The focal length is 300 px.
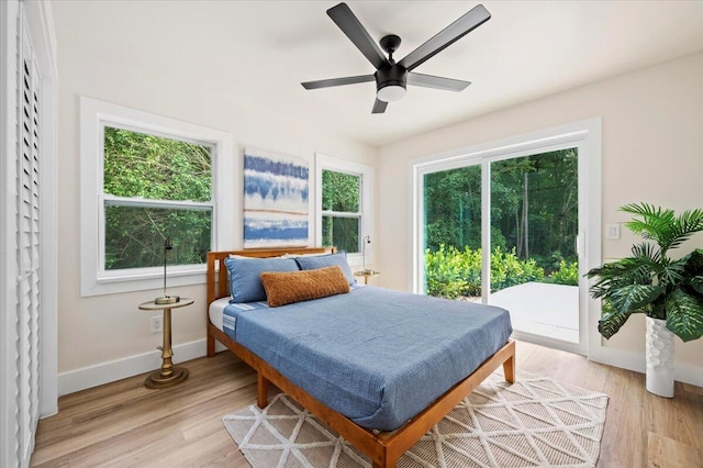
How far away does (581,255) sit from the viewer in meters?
2.82

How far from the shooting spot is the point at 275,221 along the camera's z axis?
337 centimetres

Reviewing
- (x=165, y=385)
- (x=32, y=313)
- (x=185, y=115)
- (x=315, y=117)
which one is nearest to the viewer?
(x=32, y=313)

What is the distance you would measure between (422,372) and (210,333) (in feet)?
7.09

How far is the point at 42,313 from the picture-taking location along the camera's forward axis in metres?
1.88

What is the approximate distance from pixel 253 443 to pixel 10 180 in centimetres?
160

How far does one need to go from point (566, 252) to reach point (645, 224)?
2.89 ft

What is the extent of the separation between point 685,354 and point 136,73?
4912 millimetres

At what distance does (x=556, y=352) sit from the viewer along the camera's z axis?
2.93 m

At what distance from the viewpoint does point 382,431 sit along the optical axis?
128 centimetres

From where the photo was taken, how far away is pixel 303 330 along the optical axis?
185 cm

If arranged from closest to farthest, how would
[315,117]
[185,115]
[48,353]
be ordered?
[48,353]
[185,115]
[315,117]

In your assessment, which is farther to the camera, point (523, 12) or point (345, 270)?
point (345, 270)

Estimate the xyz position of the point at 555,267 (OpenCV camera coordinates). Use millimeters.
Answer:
(2113, 347, 3102)

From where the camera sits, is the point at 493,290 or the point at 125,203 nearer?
the point at 125,203

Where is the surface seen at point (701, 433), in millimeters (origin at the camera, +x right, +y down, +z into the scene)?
(2017, 1150, 1725)

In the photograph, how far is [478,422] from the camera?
1827mm

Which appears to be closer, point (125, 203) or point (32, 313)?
point (32, 313)

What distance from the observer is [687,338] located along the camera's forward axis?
1.69 m

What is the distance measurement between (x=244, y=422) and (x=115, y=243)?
180 centimetres

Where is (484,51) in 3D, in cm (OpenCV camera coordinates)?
(99, -136, 222)

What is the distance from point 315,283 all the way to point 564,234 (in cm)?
253

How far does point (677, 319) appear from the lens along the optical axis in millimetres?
1769
